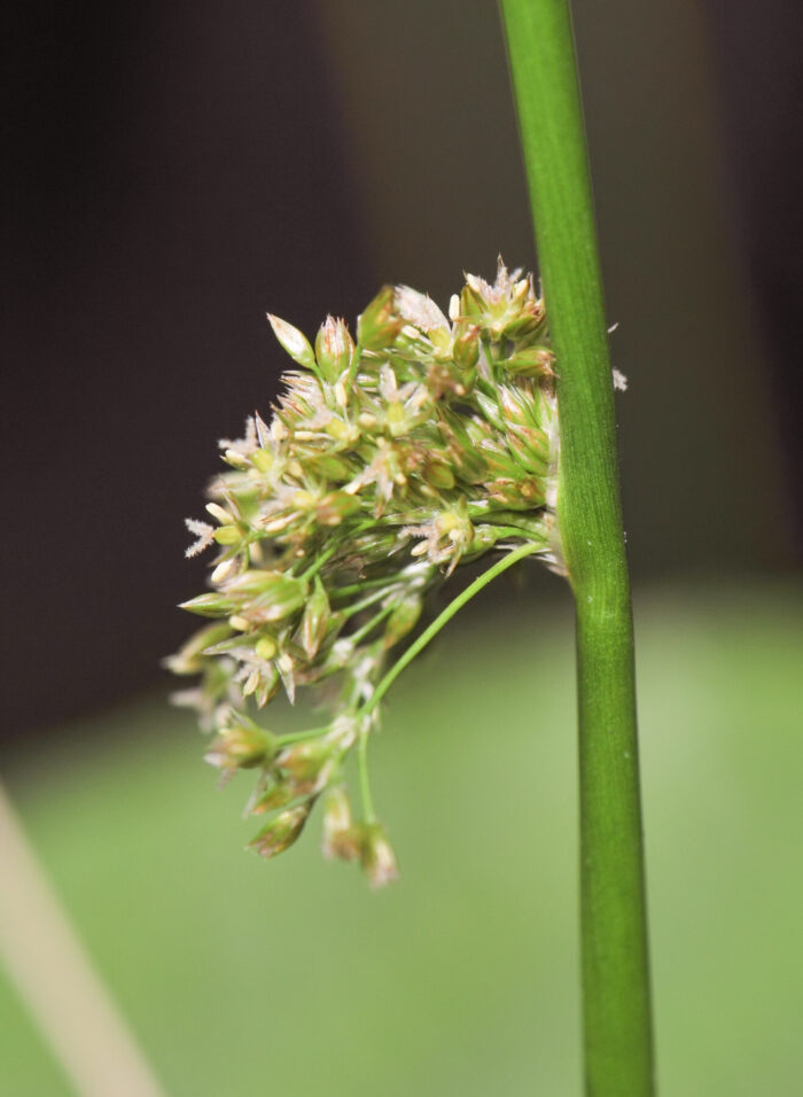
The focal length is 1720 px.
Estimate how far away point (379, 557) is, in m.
0.069
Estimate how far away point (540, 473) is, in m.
0.065
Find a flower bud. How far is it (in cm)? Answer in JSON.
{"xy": [266, 594], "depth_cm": 6.7}
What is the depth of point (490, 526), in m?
0.067
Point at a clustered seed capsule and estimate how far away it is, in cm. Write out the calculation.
Pixel: (365, 530)
Opposite edges: (255, 847), (503, 264)
Size in pixels = sqrt((503 - 255)^2 + (847 - 264)^2) = 634 px
True size ≈ 2.5 cm
Depth = focal length * true size / size in pixels = 1720 * 2.5 / 634 = 6.8 cm
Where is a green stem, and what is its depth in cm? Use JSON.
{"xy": [445, 620], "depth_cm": 6.5}
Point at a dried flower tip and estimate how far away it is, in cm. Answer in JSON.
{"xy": [338, 826], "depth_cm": 6.9}
